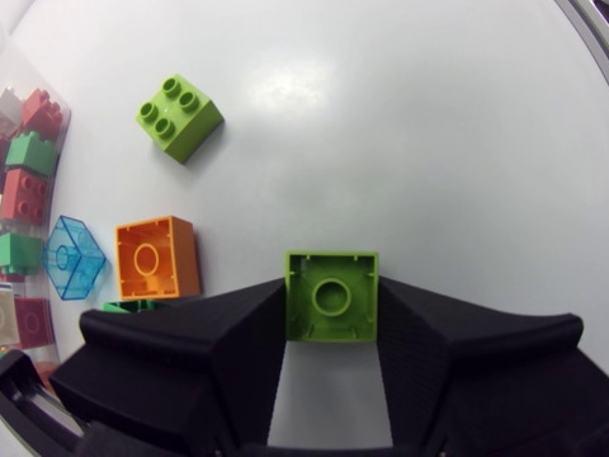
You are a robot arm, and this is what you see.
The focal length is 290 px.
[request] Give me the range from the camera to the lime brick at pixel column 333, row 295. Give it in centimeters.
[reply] 10.2 centimeters.
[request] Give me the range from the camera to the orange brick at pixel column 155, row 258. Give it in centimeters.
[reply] 11.1 centimeters.
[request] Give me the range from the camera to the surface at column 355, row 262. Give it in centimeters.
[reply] 10.4 centimeters.
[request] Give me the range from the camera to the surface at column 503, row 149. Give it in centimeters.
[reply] 11.7 centimeters.
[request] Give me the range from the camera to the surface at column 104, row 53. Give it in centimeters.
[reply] 15.6 centimeters.
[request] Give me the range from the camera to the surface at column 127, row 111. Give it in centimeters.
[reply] 14.2 centimeters.
